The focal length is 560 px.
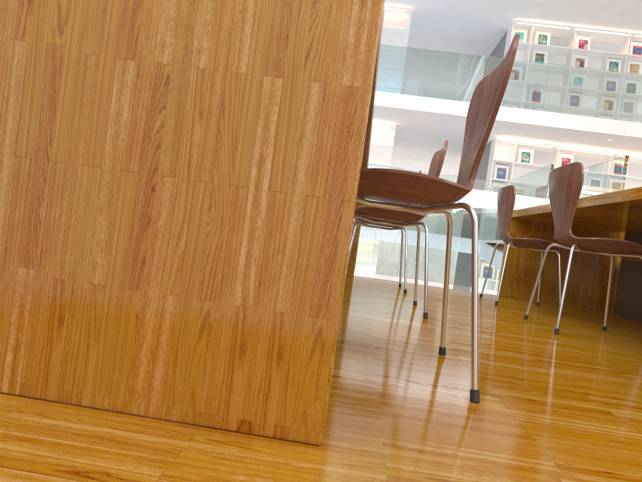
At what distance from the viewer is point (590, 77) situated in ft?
27.7

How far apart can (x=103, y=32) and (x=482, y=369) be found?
1.06 m

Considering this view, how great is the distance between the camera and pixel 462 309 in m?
2.63

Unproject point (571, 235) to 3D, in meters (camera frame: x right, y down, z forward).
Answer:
(1.03, -0.02, 2.28)

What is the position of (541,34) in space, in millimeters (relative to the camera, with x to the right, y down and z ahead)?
(3826, -3586, 9652)

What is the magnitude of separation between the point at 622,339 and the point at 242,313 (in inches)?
84.8

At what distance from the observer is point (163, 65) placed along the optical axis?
2.34ft

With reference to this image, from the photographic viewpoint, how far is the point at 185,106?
711mm

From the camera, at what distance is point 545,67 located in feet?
27.9

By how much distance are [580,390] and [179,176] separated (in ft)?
3.31

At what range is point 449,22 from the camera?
10015mm

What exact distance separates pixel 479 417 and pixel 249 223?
1.72ft

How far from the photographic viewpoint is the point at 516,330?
214 cm

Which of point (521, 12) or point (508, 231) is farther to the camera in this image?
point (521, 12)

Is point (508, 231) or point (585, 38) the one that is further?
point (585, 38)

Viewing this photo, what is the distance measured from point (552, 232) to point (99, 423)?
3.73 meters

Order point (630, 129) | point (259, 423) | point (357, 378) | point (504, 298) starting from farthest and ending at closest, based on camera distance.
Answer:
point (630, 129) > point (504, 298) > point (357, 378) > point (259, 423)

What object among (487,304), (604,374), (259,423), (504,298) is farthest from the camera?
(504,298)

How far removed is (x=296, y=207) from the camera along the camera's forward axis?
70 centimetres

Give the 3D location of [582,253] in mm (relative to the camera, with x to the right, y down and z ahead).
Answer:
(1818, 85, 3871)

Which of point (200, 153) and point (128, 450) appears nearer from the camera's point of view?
point (128, 450)

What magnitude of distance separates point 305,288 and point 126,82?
0.35m

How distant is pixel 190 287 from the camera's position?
0.71 meters
